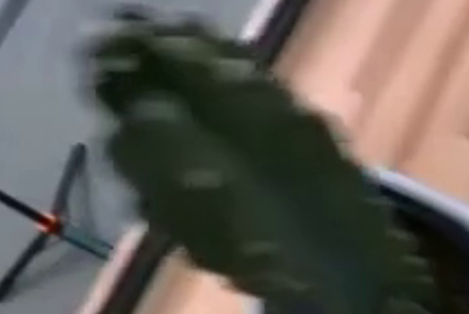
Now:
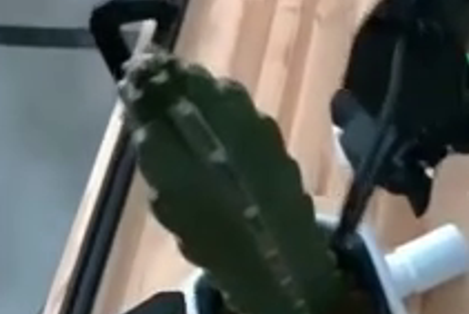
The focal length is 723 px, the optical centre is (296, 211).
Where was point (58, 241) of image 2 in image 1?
hidden
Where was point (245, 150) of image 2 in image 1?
[276, 162]
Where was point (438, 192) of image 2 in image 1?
out of view
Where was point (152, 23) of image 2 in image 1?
out of view
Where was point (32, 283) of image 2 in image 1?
hidden
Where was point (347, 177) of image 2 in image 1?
out of view
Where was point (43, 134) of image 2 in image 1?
out of view
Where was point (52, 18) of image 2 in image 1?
out of view
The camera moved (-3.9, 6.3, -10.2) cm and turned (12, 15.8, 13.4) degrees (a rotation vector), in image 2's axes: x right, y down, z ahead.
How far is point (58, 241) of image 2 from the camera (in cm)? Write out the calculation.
Same point in image 1: hidden, so can't triangulate
Depth by eye ≈ 165.0 cm
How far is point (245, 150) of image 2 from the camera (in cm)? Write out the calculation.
Same point in image 1: (276, 162)
Lens distortion: small
With the camera's turn undone = (276, 162) rotated by (-12, -15.8, -13.4) degrees = (76, 346)
Disparity in y = 346 - 150 = 196 px
Pixels from centre = 346 - 211 = 135 px
Depth = (focal length · move down - pixels from centre · move ahead) / disparity = (723 · 6.3 - 135 · (-10.2)) / 196 = (4554.9 - (-1377)) / 196 = 5931.9 / 196 = 30.3 cm
